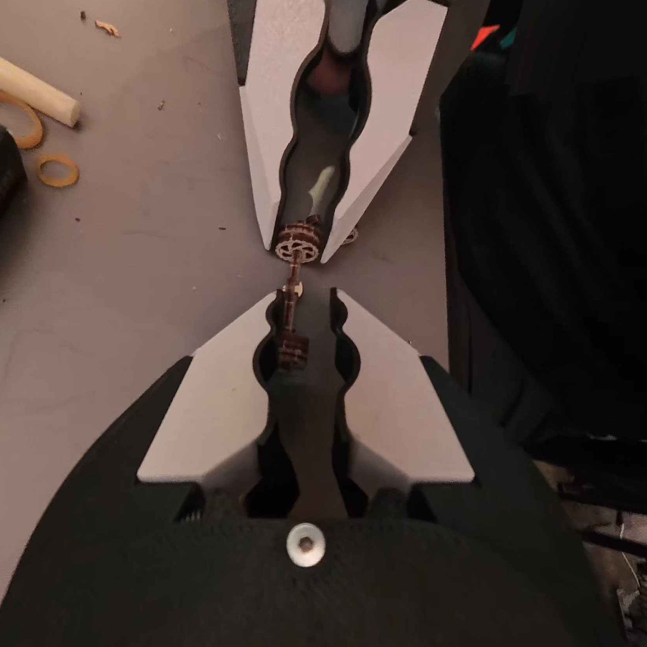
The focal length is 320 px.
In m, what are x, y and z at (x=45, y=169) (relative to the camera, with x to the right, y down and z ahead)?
(-0.104, -0.057, 0.114)

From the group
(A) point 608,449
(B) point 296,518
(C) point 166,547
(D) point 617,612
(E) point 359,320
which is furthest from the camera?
(D) point 617,612

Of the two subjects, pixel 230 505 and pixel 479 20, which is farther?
pixel 479 20

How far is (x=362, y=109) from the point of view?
0.433 ft

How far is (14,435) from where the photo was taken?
9.3 cm

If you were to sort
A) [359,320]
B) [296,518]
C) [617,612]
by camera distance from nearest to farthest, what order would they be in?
[359,320] → [296,518] → [617,612]

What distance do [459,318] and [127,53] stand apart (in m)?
0.265

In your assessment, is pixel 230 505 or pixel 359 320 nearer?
pixel 230 505

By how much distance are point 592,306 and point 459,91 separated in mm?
228

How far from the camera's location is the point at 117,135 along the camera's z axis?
5.16 inches

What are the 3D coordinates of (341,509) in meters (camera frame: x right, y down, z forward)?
(0.008, 0.091, 0.152)

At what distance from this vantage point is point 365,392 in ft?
0.269

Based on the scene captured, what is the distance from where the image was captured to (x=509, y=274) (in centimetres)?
26.1

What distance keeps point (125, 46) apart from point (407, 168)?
0.620 feet

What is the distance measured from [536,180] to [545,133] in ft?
0.094

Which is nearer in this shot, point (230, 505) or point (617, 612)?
point (230, 505)

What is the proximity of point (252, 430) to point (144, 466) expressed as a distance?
2.3cm

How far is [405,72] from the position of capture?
0.403 feet

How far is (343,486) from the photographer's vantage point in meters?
0.155

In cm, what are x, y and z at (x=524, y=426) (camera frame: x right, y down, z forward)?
(17.8, 9.3, 28.9)

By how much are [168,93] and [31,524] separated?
0.182 meters

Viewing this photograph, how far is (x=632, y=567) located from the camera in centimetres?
173.4

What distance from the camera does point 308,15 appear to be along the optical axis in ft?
0.375
